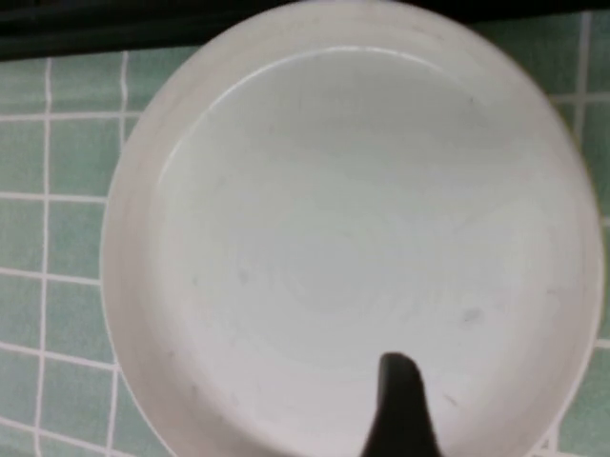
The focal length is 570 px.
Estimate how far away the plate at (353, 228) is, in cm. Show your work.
Physical span ≈ 21.1 cm
Opposite edges: (103, 228), (599, 228)
Apparent span = 599 − 103 = 496 px
Distance from the camera = focal length × physical span ÷ apparent span = 570 × 21.1 ÷ 496 = 24.2 cm
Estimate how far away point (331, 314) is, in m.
0.26
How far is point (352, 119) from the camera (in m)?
0.25
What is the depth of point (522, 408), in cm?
21.7
